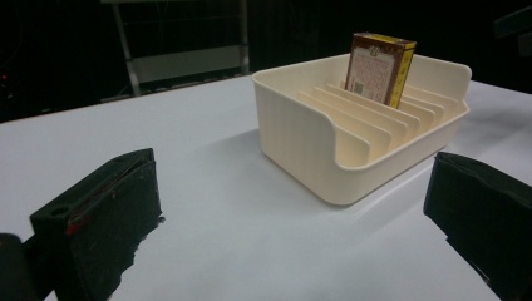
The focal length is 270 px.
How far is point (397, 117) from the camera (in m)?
0.27
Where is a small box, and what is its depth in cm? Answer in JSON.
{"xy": [382, 53], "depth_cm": 28.6}
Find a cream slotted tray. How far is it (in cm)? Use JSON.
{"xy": [344, 141], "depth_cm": 24.1}
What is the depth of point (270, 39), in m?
1.95
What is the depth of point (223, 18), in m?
1.81
